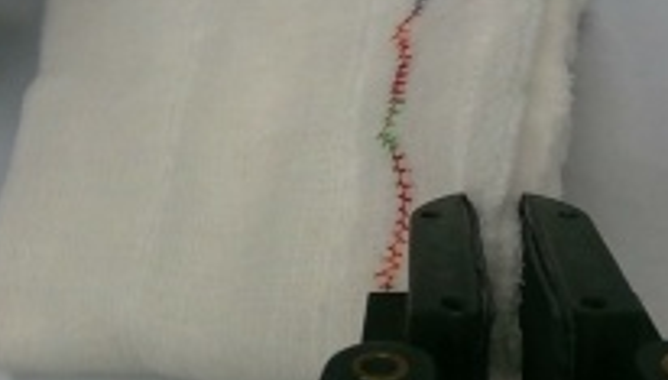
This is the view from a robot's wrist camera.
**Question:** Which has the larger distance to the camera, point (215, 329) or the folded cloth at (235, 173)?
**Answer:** the folded cloth at (235, 173)

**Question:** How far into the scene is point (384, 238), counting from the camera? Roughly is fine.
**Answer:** approx. 14 centimetres

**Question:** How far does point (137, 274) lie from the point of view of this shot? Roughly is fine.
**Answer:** approx. 17 centimetres

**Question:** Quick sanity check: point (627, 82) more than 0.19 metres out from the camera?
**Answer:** no

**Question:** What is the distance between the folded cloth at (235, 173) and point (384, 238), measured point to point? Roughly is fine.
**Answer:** approx. 5 centimetres

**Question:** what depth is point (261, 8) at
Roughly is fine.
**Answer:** approx. 19 centimetres

